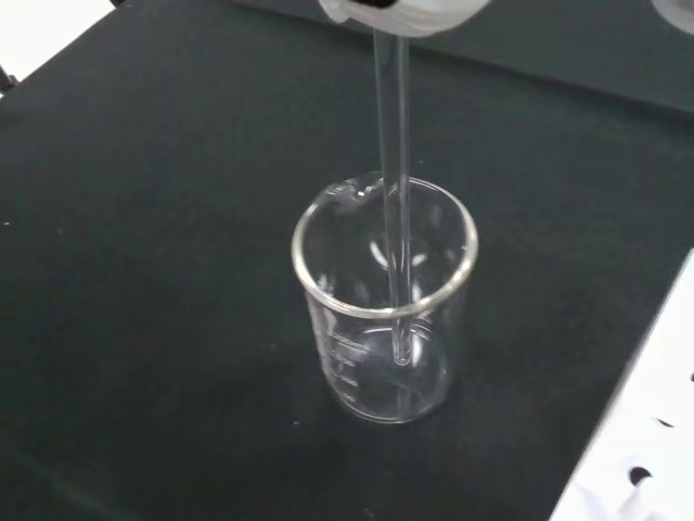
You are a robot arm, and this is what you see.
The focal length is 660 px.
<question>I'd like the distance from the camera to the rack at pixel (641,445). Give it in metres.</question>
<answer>roughly 0.285 m</answer>
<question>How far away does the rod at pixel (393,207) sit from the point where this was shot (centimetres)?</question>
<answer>roughly 27.1 cm</answer>
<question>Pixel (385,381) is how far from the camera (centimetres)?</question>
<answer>roughly 27.1 cm</answer>
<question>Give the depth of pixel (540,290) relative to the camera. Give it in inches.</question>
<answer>roughly 13.3 in</answer>
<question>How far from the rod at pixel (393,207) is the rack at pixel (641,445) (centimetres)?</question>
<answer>roughly 14.7 cm</answer>
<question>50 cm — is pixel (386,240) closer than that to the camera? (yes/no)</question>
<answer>yes</answer>
